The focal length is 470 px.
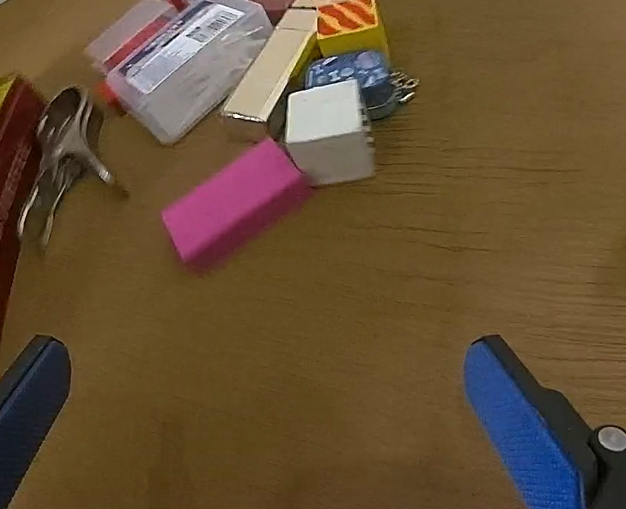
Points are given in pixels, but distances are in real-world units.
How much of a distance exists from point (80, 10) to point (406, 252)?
436mm

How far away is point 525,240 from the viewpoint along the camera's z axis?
0.495 ft

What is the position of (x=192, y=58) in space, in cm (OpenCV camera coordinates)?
(-5.8, -9.5, 21.0)

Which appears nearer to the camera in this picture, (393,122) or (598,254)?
(598,254)

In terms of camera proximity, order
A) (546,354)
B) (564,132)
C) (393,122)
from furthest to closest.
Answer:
(393,122) → (564,132) → (546,354)

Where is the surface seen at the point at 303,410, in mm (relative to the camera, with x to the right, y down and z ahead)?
(-2, 51, 149)

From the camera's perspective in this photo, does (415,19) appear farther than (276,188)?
Yes

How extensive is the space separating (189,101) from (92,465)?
0.17 metres

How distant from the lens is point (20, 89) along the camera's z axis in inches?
10.03

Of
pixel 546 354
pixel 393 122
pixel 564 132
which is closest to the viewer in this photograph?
pixel 546 354

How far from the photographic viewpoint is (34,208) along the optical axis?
0.24m

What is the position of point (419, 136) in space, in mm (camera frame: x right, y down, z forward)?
(44, -47, 185)

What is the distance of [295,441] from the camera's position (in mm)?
144

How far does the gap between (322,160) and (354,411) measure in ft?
0.30

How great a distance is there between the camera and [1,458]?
2.61 inches

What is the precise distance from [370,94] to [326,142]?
0.04 meters

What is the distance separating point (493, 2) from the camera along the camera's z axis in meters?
0.21

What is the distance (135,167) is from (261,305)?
11.7 centimetres

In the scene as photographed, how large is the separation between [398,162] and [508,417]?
119mm

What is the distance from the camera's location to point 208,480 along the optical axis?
0.15m

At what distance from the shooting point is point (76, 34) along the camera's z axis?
1.190 ft

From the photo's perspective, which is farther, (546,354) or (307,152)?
(307,152)

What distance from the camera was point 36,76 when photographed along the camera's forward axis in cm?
34.9
